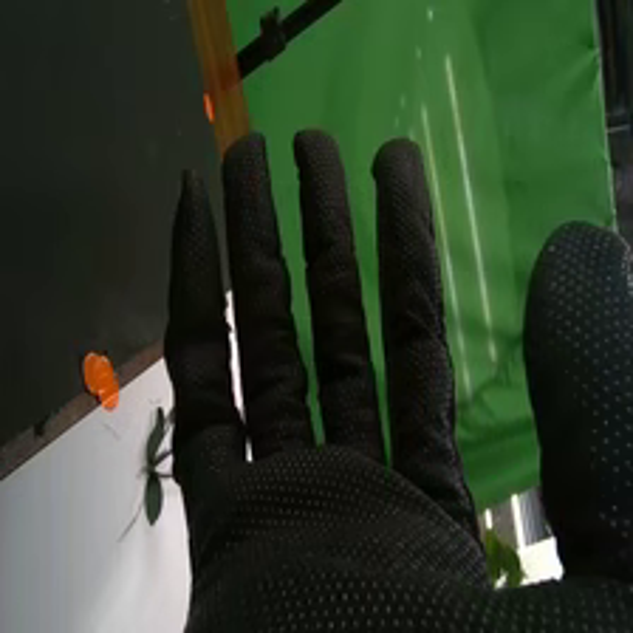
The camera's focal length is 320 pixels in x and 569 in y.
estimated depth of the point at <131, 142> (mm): 228
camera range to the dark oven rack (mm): no dark oven rack in view
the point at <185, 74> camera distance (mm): 319
